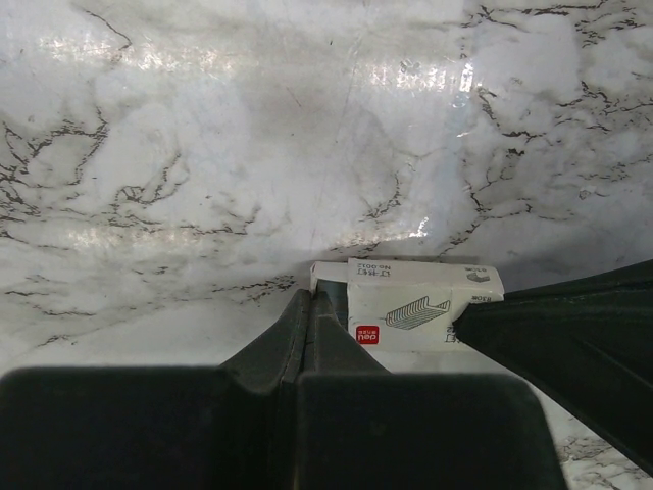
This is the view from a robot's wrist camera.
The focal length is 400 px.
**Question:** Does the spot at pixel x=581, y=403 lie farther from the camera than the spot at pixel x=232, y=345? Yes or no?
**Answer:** No

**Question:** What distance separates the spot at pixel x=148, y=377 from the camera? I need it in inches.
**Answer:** About 1.3 inches

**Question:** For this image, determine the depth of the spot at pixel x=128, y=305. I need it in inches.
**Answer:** About 5.9 inches

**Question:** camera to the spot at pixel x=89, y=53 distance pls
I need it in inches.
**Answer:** About 4.8 inches

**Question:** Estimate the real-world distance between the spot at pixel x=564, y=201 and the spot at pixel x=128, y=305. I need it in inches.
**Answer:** About 6.9 inches

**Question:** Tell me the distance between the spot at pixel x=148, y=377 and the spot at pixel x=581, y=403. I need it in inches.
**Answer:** About 5.4 inches

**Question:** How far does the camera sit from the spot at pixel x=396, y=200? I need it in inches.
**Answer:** About 5.9 inches

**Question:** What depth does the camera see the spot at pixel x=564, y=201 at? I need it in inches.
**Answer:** About 6.3 inches

